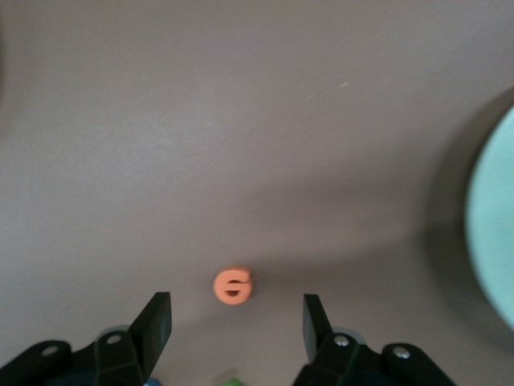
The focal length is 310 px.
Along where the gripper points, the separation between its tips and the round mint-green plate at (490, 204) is 3.4 cm.
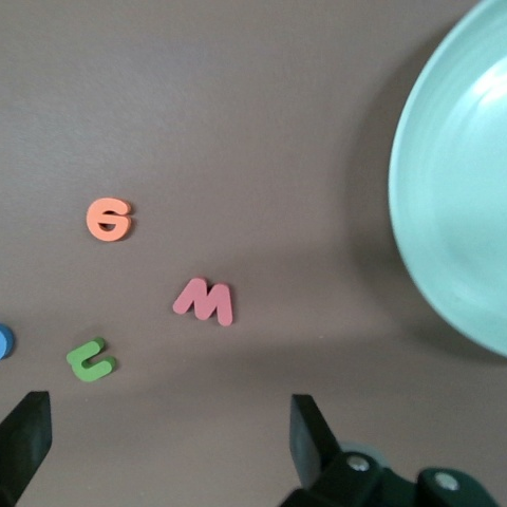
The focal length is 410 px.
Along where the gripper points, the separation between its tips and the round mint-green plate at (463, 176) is 6.3 cm.
